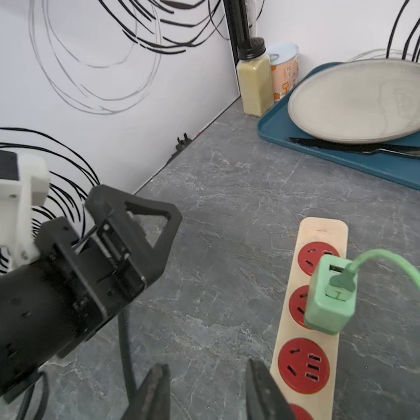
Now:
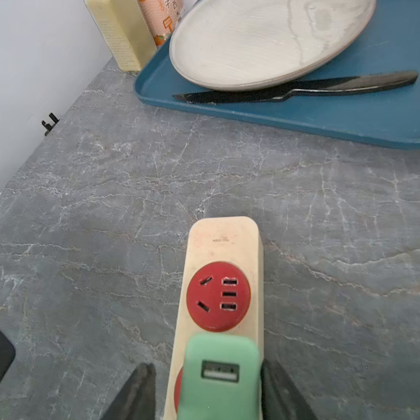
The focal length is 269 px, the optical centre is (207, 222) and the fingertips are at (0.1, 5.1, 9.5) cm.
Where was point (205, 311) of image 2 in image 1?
[311, 266]
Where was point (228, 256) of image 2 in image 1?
[326, 240]
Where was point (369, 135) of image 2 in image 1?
out of view
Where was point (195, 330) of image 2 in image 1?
[303, 275]
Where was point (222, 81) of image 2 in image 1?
[325, 133]
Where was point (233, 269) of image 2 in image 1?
[330, 247]
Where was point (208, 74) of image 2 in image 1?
[315, 127]
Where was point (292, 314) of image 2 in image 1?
[362, 286]
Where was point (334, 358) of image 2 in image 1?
[388, 314]
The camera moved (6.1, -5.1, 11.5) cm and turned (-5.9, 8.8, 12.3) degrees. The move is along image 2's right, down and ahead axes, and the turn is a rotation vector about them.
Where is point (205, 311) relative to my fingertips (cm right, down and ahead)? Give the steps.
Same point in image 1: (311, 266)
Lens distortion: small
Without the rotation = (311, 266) rotated by (5.9, -8.8, -12.3) degrees = (269, 219)
Disparity in y = 219 - 311 = -92 px
Pixels from centre = 219 - 222 = -3 px
Depth = (focal length · move down - pixels from centre · move ahead) / disparity = (269 · (-5.1) - (-3) · 11.5) / (-92) = (-1371.9 - (-34.5)) / (-92) = -1337.4 / (-92) = 14.5 cm
Right of the camera ≈ -0.1 cm
Down from the camera ≈ 4.5 cm
Offset = (right, down, depth) - fingertips = (-0.1, 4.5, 14.5) - (0.1, 5.1, 9.5) = (-0.2, -0.6, 5.0) cm
Between the fingers? no
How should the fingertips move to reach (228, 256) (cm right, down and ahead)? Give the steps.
Same point in image 1: (326, 240)
Lens distortion: small
Without the rotation = (326, 240) rotated by (5.9, -8.8, -12.3) degrees = (278, 192)
Disparity in y = 192 - 256 = -64 px
Pixels from centre = 192 - 222 = -30 px
Depth = (focal length · move down - pixels from centre · move ahead) / disparity = (269 · (-5.1) - (-30) · 11.5) / (-64) = (-1371.9 - (-345)) / (-64) = -1026.9 / (-64) = 16.0 cm
Right of the camera = (x - centre x) · depth / focal length = (228 - 207) · 16.0 / 269 = 1.2 cm
Down from the camera = (y - centre y) · depth / focal length = (256 - 222) · 16.0 / 269 = 2.0 cm
Offset = (right, down, depth) - fingertips = (1.2, 2.0, 16.0) - (0.1, 5.1, 9.5) = (1.1, -3.1, 6.5) cm
Between the fingers? no
